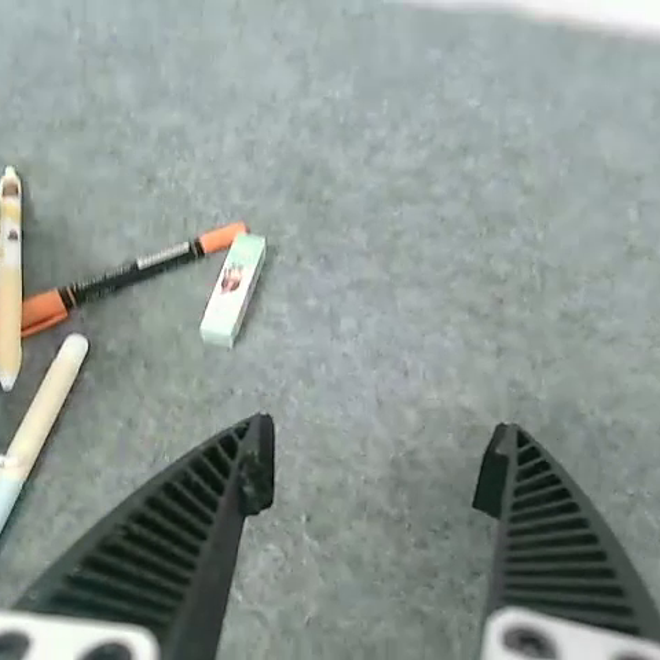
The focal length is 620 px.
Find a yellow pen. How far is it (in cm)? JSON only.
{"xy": [7, 206], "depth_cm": 32.8}
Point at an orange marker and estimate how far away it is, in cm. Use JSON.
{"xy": [44, 310], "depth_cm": 30.1}
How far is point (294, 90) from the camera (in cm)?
40.5
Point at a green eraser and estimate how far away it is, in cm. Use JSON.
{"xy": [239, 274], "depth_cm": 31.8}
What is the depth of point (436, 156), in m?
0.38
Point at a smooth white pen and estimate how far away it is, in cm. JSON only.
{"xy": [14, 466], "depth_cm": 26.5}
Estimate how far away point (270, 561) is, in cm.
25.9
